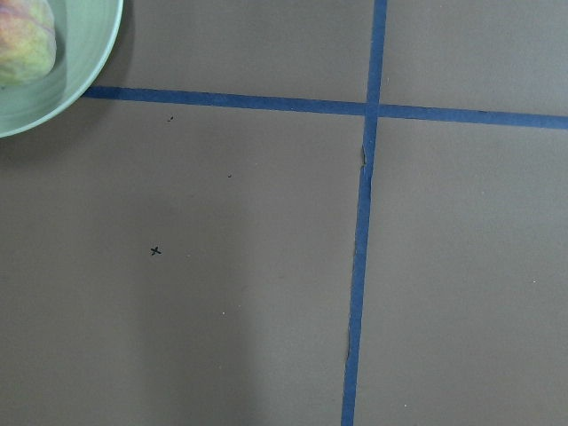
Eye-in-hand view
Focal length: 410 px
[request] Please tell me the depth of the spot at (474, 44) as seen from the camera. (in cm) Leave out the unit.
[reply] 32.4
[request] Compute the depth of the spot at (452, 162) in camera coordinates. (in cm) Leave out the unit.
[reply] 32.9
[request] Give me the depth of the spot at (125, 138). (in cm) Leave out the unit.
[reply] 32.8
